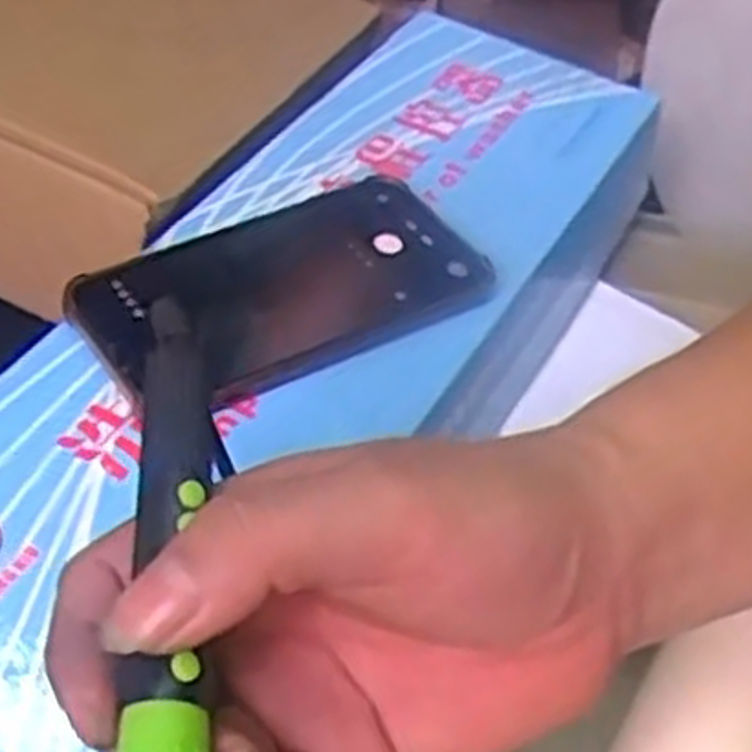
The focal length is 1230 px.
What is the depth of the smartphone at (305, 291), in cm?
49.5
